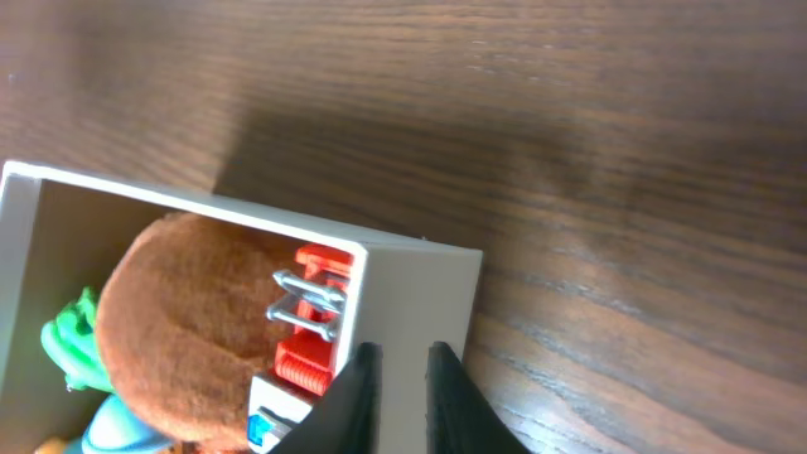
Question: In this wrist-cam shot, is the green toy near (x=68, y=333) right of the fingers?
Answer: Nope.

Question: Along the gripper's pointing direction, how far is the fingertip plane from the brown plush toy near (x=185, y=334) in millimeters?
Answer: Approximately 47 mm.

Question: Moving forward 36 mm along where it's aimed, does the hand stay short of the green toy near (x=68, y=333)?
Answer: Yep.

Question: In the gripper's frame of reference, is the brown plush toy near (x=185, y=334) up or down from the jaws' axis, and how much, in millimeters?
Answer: Down 27 mm.

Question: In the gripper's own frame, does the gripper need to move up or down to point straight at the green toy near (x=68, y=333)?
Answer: Down.

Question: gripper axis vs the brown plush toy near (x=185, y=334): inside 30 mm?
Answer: Nope.

